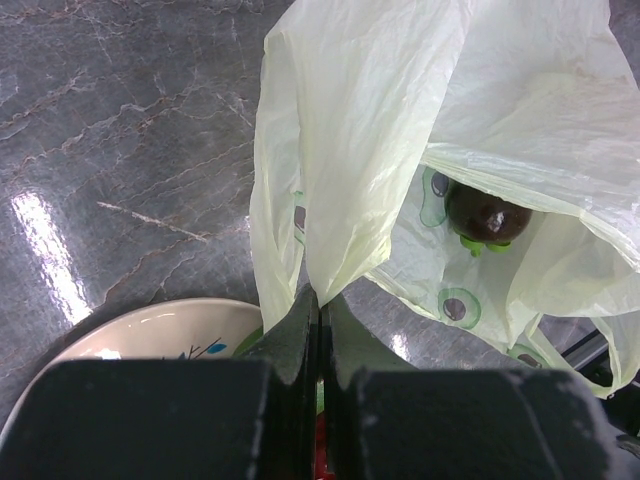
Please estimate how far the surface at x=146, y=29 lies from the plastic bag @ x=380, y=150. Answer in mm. 159 millimeters or so.
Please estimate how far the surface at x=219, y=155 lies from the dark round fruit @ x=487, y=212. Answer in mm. 207 millimeters or so.
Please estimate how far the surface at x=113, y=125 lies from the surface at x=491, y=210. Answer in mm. 267 millimeters or so.
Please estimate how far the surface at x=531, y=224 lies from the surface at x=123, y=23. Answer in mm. 317 millimeters or so.
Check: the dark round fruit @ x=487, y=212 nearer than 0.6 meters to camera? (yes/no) Yes
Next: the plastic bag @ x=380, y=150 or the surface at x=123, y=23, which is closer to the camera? The plastic bag @ x=380, y=150 is the nearer one.
